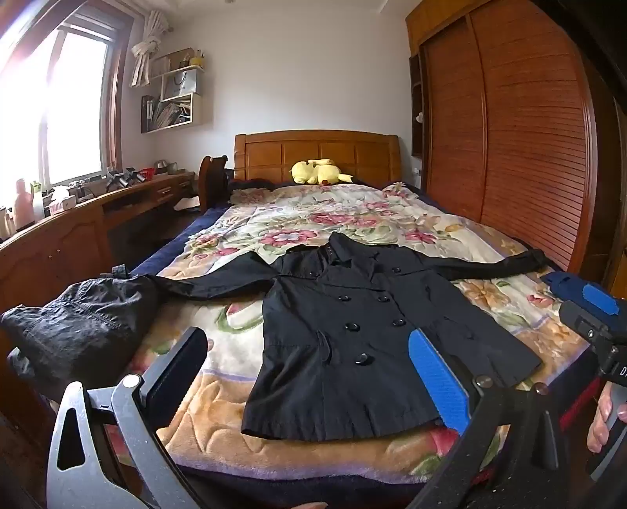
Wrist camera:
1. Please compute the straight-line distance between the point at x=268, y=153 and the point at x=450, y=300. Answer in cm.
175.6
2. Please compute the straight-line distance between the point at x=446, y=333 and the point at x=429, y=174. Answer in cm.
155.7
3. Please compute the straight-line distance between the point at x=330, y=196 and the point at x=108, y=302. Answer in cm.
141.0
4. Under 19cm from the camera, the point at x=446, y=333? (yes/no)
No.
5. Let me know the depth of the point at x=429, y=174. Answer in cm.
154.8
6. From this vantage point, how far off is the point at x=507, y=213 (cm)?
82.7
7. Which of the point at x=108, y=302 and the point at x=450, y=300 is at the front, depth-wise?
point at x=108, y=302
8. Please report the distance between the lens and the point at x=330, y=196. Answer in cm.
154.6
